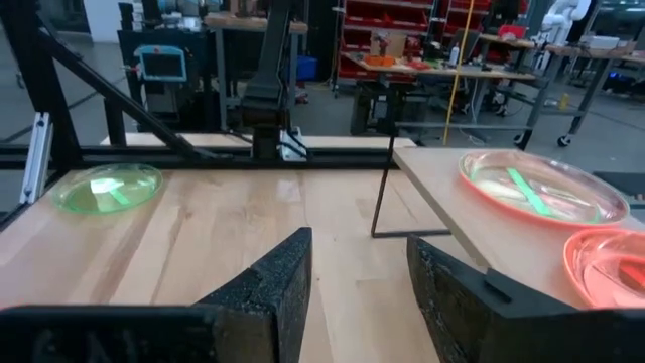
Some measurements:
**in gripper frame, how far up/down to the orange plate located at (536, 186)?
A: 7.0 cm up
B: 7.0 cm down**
B: 7.0 cm down

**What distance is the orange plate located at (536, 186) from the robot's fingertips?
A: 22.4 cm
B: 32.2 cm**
B: 32.2 cm

